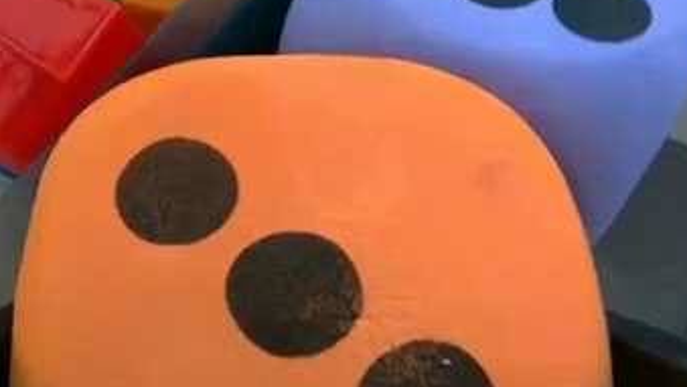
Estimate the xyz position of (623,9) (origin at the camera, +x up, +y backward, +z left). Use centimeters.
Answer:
(3.4, -13.3, -5.1)

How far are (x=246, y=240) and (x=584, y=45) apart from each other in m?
0.078

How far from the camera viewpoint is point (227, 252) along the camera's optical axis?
0.085 metres

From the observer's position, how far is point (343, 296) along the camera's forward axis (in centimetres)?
8.4

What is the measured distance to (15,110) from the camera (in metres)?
0.118

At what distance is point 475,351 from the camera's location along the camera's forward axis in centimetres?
8.4

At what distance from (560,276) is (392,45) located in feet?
0.200

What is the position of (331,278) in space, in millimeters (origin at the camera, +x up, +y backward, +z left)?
(-11, -85, 2)

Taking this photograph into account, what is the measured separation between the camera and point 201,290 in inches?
3.24

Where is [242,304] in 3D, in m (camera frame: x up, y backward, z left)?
(-0.014, -0.082, 0.013)

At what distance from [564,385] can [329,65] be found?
0.054 meters

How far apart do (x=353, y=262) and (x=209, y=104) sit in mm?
31

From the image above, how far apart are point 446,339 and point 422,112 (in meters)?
0.034

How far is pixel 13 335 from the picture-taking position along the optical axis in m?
0.080

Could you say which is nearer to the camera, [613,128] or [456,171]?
[456,171]

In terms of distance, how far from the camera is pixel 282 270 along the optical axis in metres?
0.085

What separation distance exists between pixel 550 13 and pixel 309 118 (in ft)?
0.200

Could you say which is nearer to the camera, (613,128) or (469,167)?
(469,167)

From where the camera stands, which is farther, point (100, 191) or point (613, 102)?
point (613, 102)

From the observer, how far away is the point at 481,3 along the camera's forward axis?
0.133 metres

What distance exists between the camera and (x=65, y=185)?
88 millimetres
